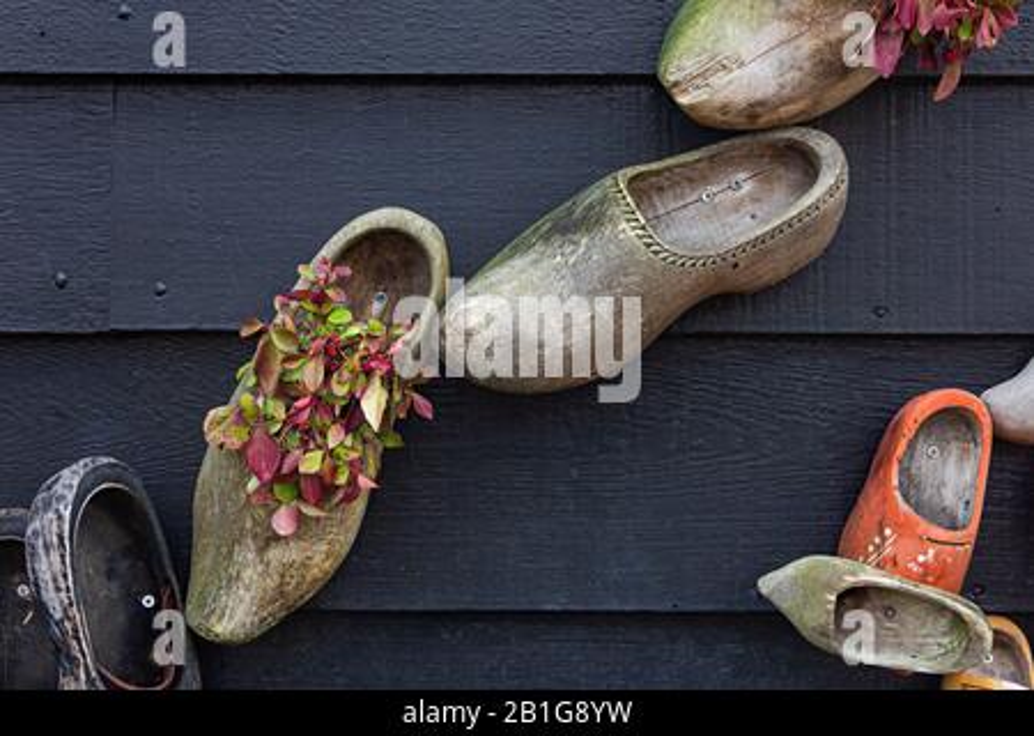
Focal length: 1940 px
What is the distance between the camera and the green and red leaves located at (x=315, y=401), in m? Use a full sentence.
From the look of it, the green and red leaves located at (x=315, y=401) is 1.2 metres from the camera.
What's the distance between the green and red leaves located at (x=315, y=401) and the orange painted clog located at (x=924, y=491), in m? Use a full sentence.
A straight line from the green and red leaves located at (x=315, y=401) to the orange painted clog located at (x=924, y=491) would be 0.4 metres long.
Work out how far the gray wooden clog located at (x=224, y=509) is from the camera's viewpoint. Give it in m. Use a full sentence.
In this image, the depth of the gray wooden clog located at (x=224, y=509) is roughly 1.3 metres.
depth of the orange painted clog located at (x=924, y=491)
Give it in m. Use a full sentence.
From the viewpoint of this photo, the orange painted clog located at (x=924, y=491) is 1.3 metres away.
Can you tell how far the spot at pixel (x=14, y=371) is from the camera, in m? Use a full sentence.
Seen from the camera, the spot at pixel (x=14, y=371) lies at a depth of 1.3 metres.
